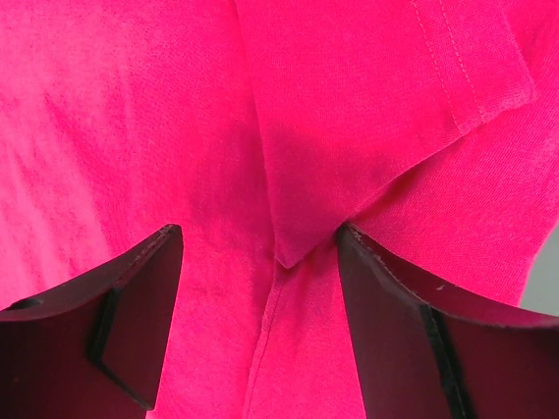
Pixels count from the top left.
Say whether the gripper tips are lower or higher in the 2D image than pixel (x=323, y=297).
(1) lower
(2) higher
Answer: (2)
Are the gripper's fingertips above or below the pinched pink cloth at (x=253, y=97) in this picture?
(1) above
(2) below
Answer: (2)
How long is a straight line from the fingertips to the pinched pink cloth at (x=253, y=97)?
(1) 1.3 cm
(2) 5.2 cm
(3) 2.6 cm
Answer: (2)
